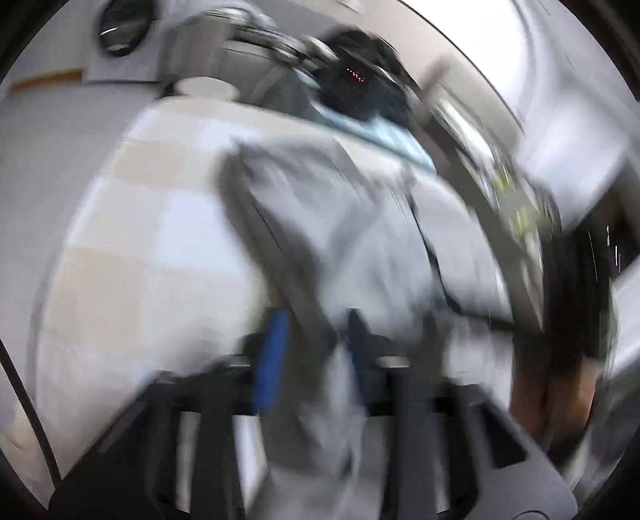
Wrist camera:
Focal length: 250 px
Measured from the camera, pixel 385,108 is 790 millimeters away.
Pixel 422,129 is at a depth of 2055 millimeters.
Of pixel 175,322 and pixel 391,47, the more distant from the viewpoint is pixel 391,47.
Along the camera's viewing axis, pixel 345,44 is 1230 millimeters out.
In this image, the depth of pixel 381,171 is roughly 389 millimeters.
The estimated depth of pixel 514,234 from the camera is 512 millimeters.
